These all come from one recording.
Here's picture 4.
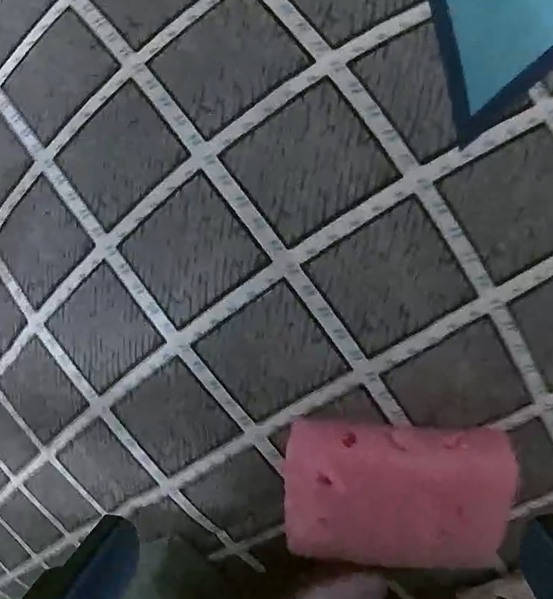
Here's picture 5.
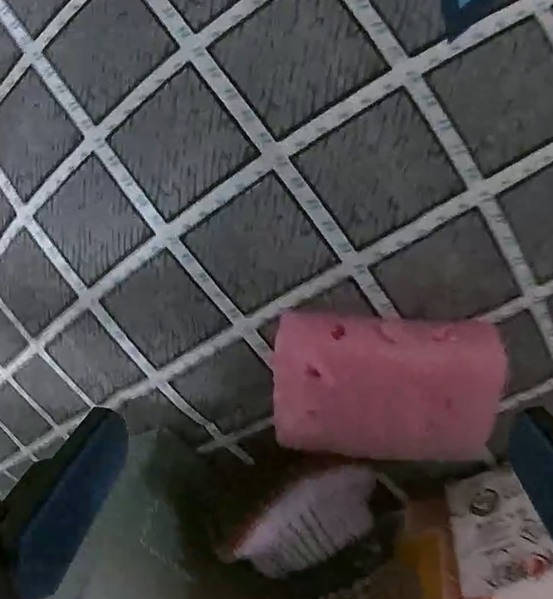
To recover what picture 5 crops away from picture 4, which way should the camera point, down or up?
up
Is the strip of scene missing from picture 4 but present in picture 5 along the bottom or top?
bottom
